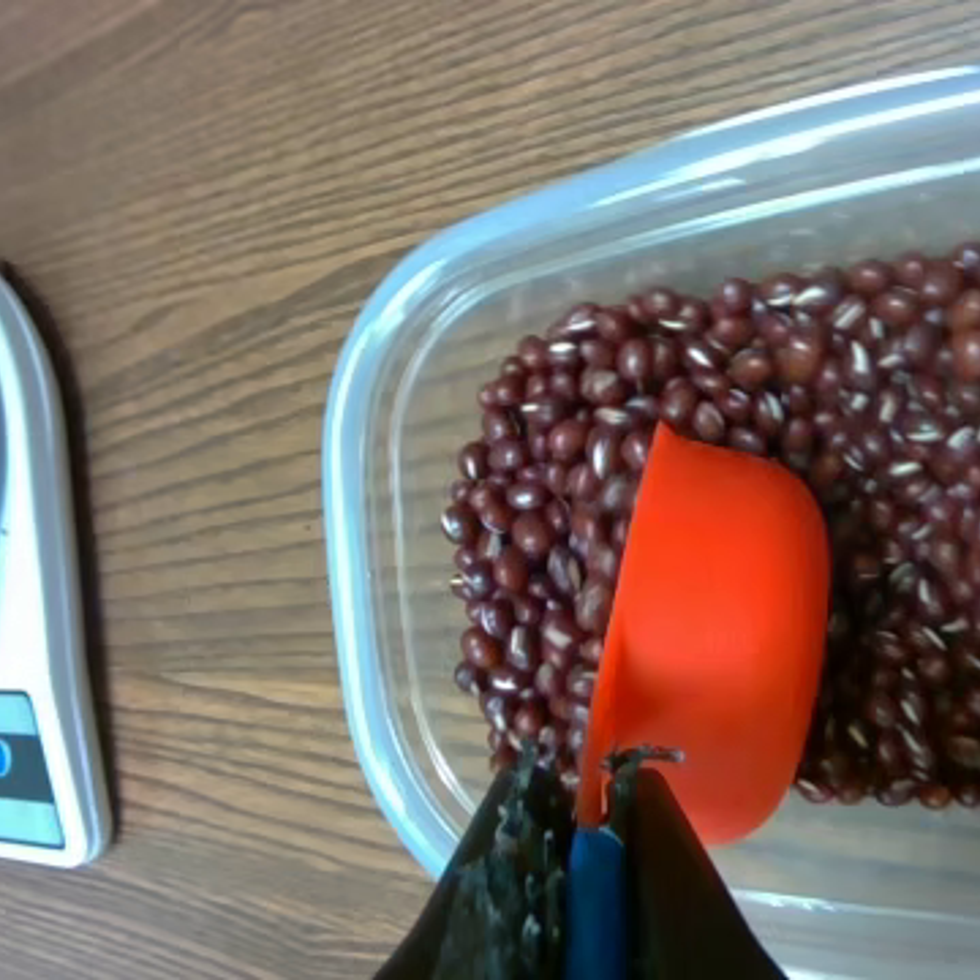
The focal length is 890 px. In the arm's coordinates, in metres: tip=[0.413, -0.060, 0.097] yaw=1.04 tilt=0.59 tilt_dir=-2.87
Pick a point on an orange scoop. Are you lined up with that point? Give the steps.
Orange scoop: at (714, 641)
Going straight down, the gripper lands at: (679, 753)
Offset right in the image ≈ 0.003 m
Offset up in the image ≈ 0.015 m
Image right, in the arm's axes = (cos(yaw), sin(yaw)) = (cos(1.04), sin(1.04)) = (0.506, 0.862)
Image up, in the arm's axes = (-sin(yaw), cos(yaw)) = (-0.862, 0.506)
Move = offset right · image right + offset up · image up = 0.003 · (0.506, 0.862) + 0.015 · (-0.862, 0.506) = (-0.011, 0.010) m
Goal = tip + move = (0.413, -0.060) + (-0.011, 0.010) = (0.402, -0.050) m
Length of the move = √((-0.011)² + 0.010²) = 0.015 m
Lined up (within 0.02 m)? 0.015 < 0.02, so yes
